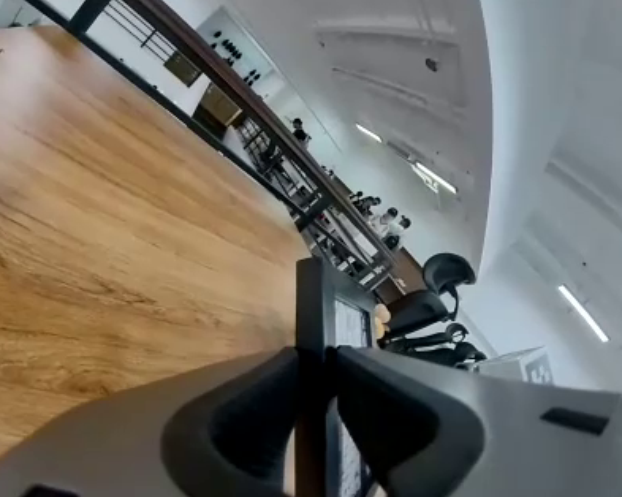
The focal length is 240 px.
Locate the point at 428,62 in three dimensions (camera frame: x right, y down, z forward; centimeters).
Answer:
(132.8, -208.5, 208.6)

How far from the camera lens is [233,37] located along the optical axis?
422.0 cm

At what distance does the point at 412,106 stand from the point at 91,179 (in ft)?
16.470

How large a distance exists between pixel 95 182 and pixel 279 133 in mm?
758

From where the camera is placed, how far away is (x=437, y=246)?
4776mm

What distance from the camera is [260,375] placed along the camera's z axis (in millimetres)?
78

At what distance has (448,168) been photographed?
4307 millimetres

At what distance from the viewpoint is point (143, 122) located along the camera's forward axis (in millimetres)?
415

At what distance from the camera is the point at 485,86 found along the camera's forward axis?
1078 mm

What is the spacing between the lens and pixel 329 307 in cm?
11.1

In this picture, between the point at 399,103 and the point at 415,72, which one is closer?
the point at 415,72

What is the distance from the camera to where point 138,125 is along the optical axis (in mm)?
393

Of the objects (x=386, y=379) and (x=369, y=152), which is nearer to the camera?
(x=386, y=379)

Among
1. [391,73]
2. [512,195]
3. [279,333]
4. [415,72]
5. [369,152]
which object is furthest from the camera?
[369,152]

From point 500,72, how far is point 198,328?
1855mm

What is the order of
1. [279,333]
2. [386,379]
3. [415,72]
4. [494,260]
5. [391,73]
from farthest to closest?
[494,260]
[391,73]
[415,72]
[279,333]
[386,379]

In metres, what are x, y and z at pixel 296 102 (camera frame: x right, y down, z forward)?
(-0.362, -3.680, 5.374)

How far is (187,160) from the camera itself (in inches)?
19.41

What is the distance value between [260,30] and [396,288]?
20.397 ft

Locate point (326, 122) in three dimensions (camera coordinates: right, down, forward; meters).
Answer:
(0.391, -3.106, 5.421)

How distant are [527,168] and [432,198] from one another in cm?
288.0

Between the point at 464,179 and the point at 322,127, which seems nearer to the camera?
the point at 464,179

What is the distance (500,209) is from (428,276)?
2.591 m
